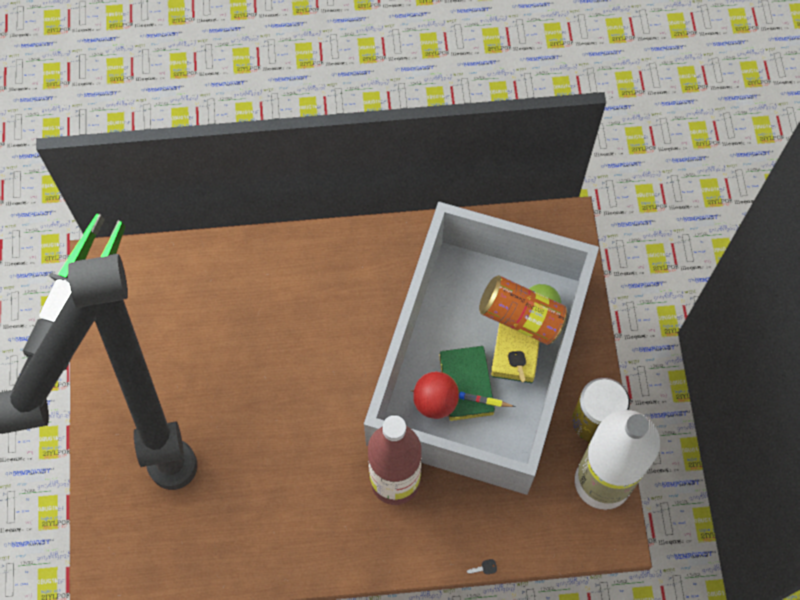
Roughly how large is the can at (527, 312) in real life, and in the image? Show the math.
Real size: about 13.0 cm
Opposite edges: (484, 292), (562, 328)
Apparent size = sqrt((562 - 484)^2 + (328 - 292)^2) = 86 px
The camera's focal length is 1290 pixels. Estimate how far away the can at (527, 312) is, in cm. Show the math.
Distance = focal length * real size / apparent size = 1290 * 13.0 / 86 = 195.0 cm
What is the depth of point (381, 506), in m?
1.97
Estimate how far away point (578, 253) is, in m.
2.01
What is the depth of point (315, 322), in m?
2.08
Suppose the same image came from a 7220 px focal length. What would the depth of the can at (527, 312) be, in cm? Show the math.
Distance = focal length * real size / apparent size = 7220 * 13.0 / 86 = 1091.4 cm
